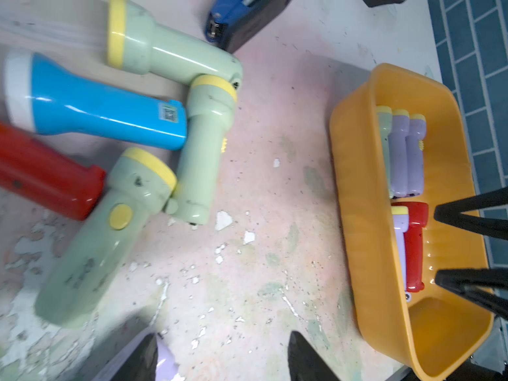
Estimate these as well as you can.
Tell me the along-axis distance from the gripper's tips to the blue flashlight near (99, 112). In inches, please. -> About 4.2 in.
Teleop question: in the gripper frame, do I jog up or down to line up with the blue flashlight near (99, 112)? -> In the tool frame, the vertical direction toward the blue flashlight near (99, 112) is up.
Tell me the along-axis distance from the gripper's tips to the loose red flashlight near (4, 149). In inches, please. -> About 2.7 in.
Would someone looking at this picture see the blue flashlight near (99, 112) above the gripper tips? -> Yes.
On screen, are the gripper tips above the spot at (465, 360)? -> Yes.
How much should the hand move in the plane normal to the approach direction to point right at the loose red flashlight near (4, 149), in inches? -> You'd move 5.1 in to the left and 2.3 in up.
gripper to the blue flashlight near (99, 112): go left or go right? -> The answer is left.
